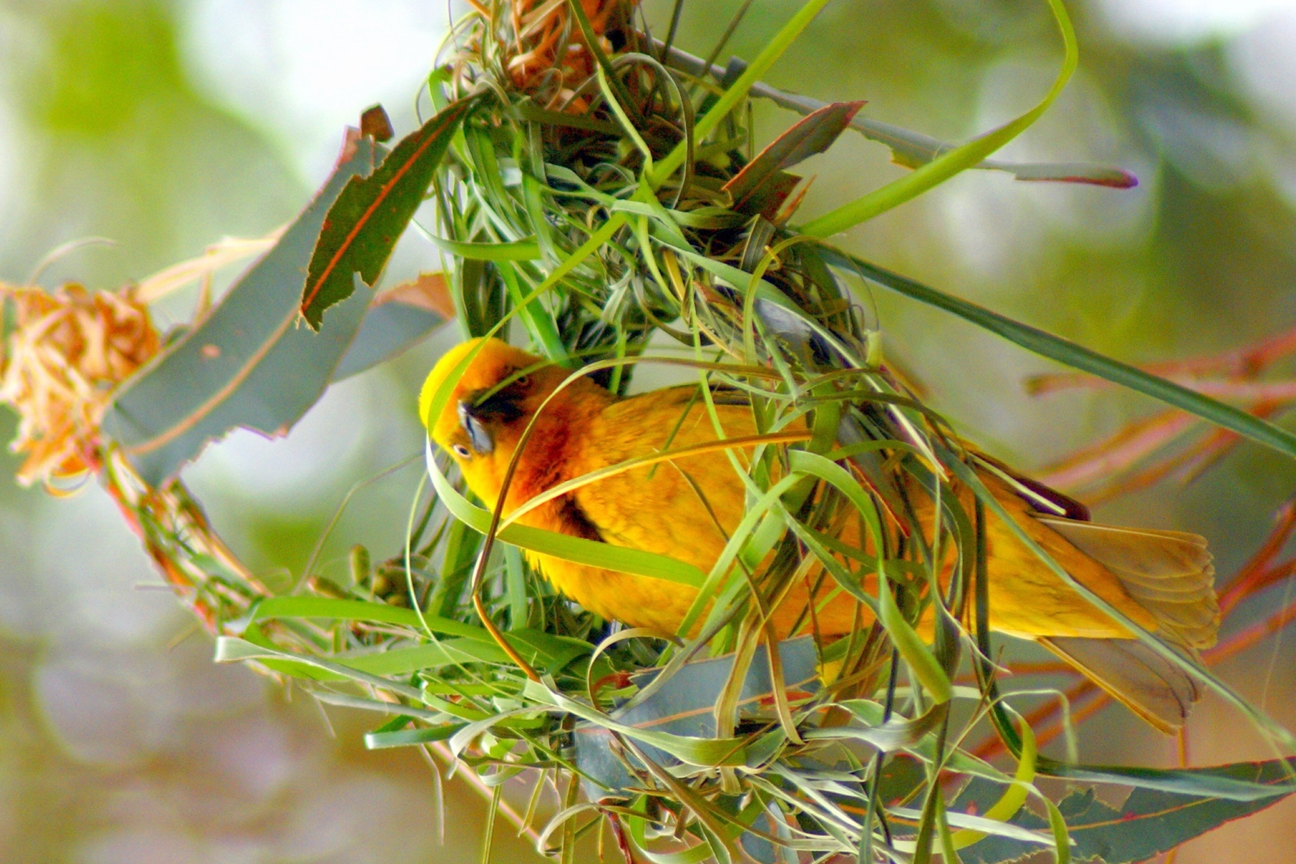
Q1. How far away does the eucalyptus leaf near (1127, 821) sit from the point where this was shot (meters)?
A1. 0.176 m

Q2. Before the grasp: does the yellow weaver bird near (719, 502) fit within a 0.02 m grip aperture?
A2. nope

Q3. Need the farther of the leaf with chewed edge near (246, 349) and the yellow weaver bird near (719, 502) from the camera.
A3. the leaf with chewed edge

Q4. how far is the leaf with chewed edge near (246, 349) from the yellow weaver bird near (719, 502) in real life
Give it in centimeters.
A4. 9.7 cm

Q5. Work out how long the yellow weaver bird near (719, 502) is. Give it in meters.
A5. 0.140 m

